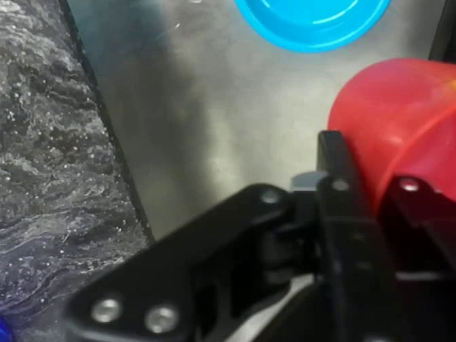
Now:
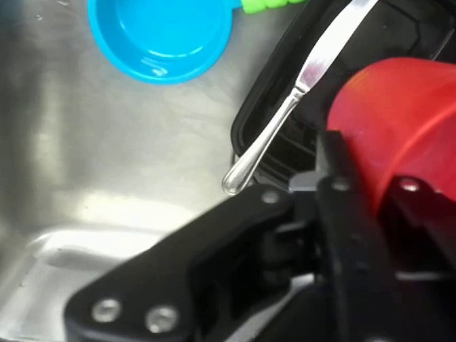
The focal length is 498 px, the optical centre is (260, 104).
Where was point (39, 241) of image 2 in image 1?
hidden
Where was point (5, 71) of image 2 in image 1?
[159, 91]
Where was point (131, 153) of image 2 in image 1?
[307, 143]
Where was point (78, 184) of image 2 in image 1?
hidden
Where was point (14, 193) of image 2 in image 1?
hidden
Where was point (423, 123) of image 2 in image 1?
moved
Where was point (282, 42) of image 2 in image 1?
out of view
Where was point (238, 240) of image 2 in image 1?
on the gripper
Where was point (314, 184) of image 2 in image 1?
on the gripper
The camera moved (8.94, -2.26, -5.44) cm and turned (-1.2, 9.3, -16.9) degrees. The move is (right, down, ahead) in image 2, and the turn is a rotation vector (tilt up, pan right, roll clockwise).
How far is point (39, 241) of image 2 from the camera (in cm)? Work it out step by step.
In image 1: hidden, so can't triangulate
Depth ≈ 52.3 cm
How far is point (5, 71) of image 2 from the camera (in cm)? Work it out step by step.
In image 1: (159, 91)
Lens distortion: small
Corrected for the turn = (159, 91) rotated by (1.2, -9.3, 16.9) degrees = (82, 37)
Shift in x = 82 − 5 = 77 px
Pixels from centre = 82 − 260 = -178 px
Depth = (focal length × move right − pixels from centre × move ahead) ÷ shift = (498 × 8.94 − (-178) × (-5.44)) ÷ 77 = (4452.12 − 968.32) ÷ 77 = 3483.8 ÷ 77 = 45.2 cm
